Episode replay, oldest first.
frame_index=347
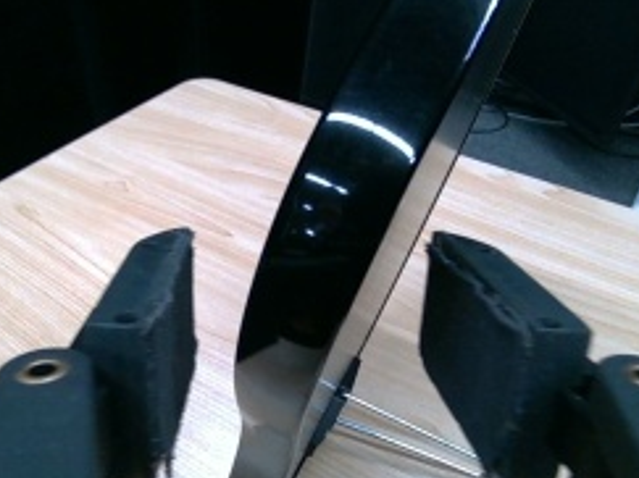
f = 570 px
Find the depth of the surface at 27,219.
365 millimetres or so.

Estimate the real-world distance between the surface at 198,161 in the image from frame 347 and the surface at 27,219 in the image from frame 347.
~129 millimetres

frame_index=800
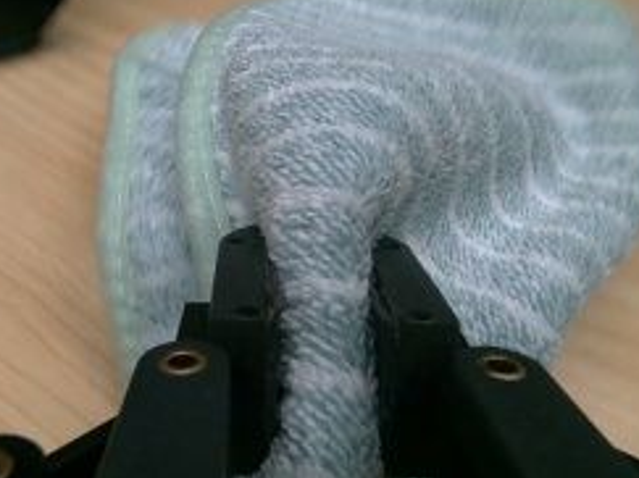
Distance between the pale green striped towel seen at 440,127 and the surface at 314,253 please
My estimate is 64 millimetres.

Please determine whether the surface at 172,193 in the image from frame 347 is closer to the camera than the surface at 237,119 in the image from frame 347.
yes

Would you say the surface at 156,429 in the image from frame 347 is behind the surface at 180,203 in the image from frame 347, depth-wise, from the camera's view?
no

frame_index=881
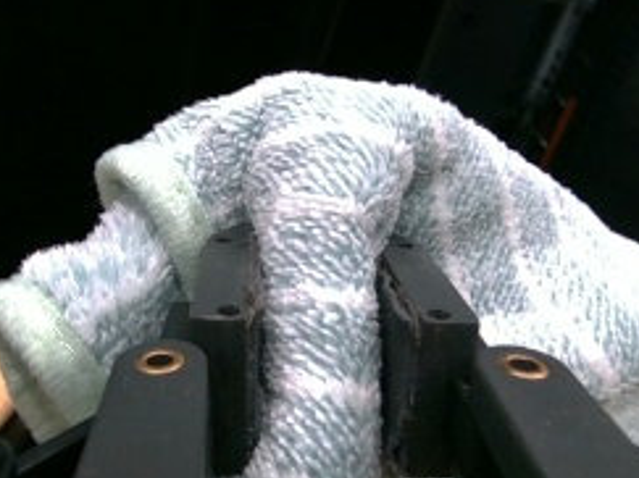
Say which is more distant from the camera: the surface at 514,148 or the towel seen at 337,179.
I think the surface at 514,148.

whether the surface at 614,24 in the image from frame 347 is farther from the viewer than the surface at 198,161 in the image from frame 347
yes

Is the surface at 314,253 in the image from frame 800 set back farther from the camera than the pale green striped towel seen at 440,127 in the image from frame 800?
no

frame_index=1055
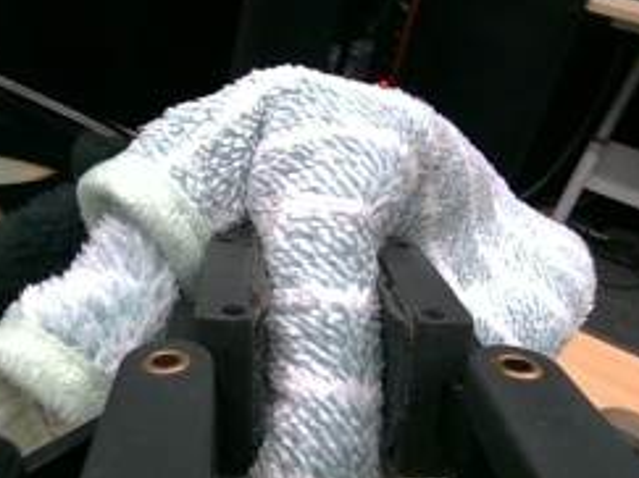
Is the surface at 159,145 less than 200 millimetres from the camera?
yes

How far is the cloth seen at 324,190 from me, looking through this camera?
That's 89 millimetres.

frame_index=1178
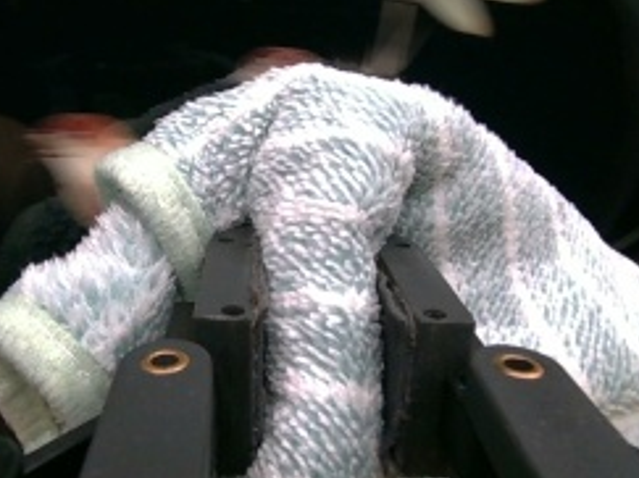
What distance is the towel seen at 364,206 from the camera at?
That's 89 millimetres.

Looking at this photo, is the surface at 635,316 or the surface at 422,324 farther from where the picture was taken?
It would be the surface at 635,316.

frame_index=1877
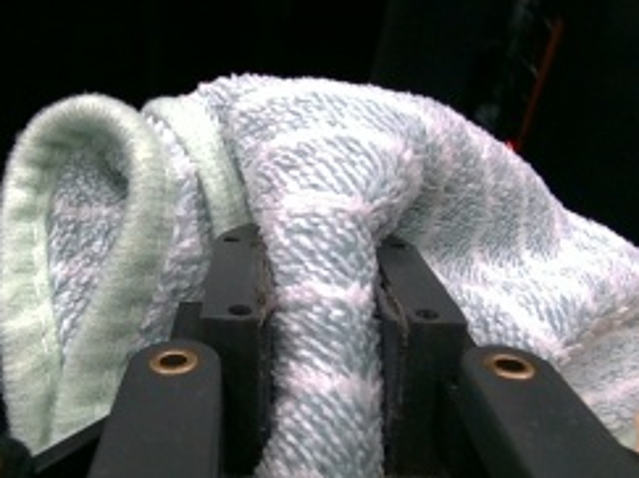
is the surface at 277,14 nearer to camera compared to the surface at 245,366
no

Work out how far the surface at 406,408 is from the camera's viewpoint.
Around 78 millimetres.

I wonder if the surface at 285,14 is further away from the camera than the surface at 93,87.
yes

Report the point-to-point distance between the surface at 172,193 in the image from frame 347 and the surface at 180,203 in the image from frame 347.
It comes to 14 millimetres.

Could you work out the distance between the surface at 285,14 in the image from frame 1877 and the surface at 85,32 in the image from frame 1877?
About 460 millimetres, straight-line.

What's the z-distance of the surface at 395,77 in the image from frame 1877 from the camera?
Close to 1366 millimetres.

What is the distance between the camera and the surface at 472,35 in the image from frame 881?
Somewhere near 1377 millimetres.

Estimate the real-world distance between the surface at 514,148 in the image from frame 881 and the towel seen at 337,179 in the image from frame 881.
I get 1928 millimetres.

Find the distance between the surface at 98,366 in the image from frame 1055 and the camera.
Looks like 83 millimetres.

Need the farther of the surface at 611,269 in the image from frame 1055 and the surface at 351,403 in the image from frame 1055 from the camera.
Looks like the surface at 611,269 in the image from frame 1055.

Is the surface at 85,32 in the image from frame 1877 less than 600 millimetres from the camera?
no

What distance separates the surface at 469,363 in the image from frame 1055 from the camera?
Roughly 72 millimetres from the viewpoint.

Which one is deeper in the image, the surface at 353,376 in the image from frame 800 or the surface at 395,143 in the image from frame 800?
It's the surface at 395,143 in the image from frame 800.

